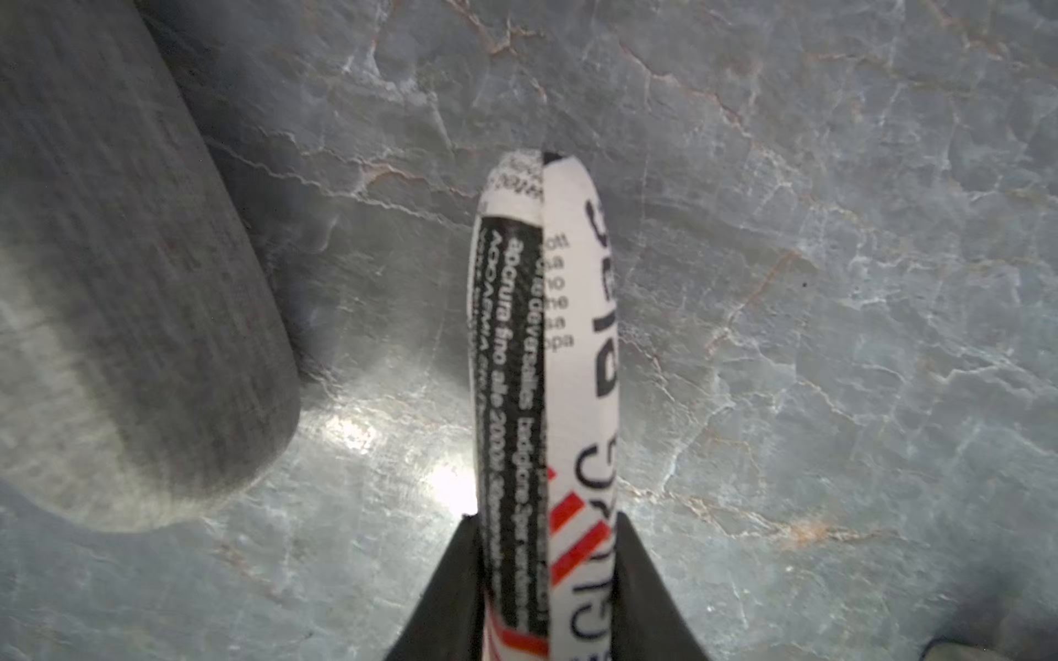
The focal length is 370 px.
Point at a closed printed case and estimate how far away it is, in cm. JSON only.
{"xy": [544, 343], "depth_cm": 6.0}
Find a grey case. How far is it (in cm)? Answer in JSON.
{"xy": [114, 287], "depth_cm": 6.6}
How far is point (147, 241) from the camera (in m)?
0.07
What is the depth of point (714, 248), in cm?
12.1
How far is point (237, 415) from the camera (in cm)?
8.3
